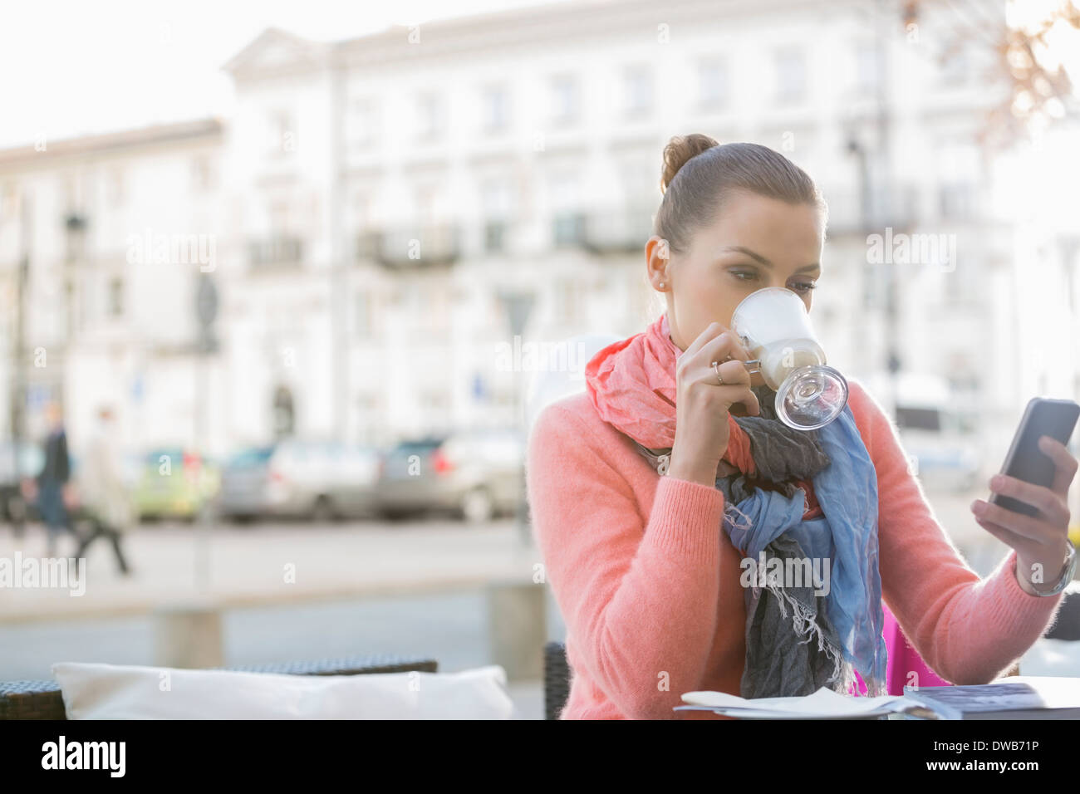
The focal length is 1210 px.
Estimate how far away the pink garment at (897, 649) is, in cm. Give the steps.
Endpoints: (854, 683), (950, 683)
Physical size: about 16.6 cm
Size in the image = 950 - 854 = 96 px
Depth = focal length * physical size / size in the image = 1210 * 16.6 / 96 = 209.2 cm
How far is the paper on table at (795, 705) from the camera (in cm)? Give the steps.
Endpoints: (676, 707), (914, 705)
Physical size: about 28.1 cm
Size in the image = sqrt((914 - 676)^2 + (707 - 705)^2) = 238 px
Depth = focal length * physical size / size in the image = 1210 * 28.1 / 238 = 142.9 cm
